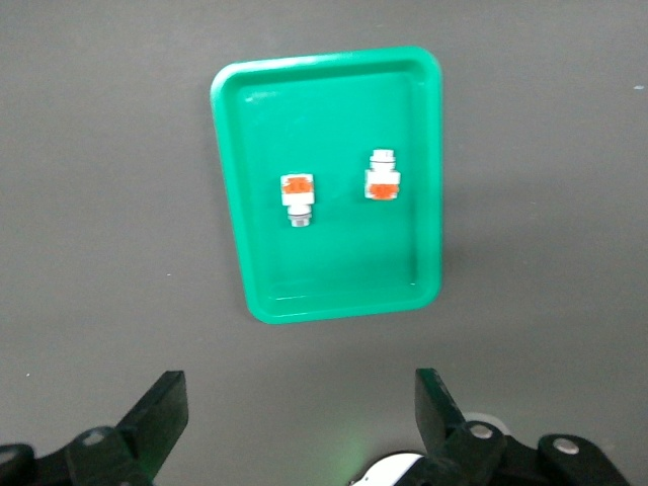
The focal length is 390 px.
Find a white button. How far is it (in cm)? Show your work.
Position in the image: (295, 198)
Opposite edges: (298, 174), (298, 226)
Span in pixels = 226 − 174 = 52 px
True span ≈ 6.6 cm
Distance = focal length × true span ÷ span in pixels = 390 × 6.6 ÷ 52 = 49.5 cm
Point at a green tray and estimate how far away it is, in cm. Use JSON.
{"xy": [334, 272], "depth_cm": 55.2}
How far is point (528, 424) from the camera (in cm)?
66.3
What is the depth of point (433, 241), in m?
0.515
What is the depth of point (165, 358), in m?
0.585
